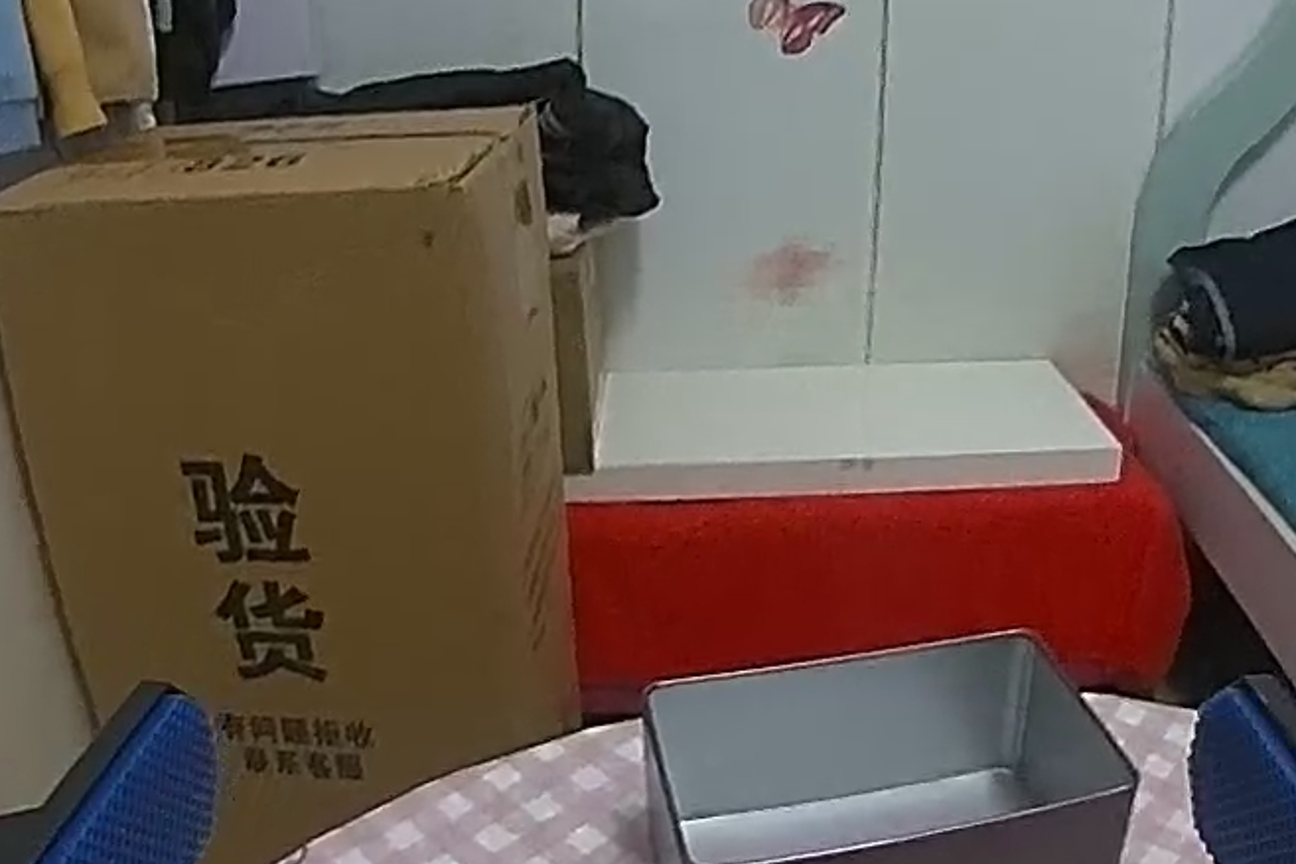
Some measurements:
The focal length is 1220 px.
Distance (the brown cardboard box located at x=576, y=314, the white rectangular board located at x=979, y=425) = 53.0 cm
